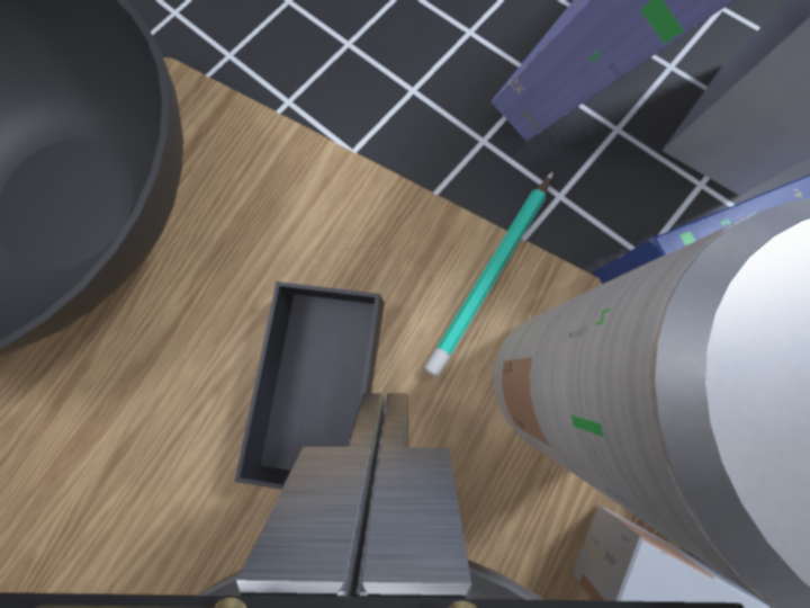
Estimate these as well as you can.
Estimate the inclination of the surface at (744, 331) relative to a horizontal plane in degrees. 0
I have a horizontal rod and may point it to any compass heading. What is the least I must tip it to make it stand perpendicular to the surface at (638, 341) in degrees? 0
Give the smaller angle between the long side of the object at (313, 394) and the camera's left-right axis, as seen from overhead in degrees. 82
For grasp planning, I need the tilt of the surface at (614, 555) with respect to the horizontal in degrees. 90
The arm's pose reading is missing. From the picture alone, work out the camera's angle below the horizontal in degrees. 79
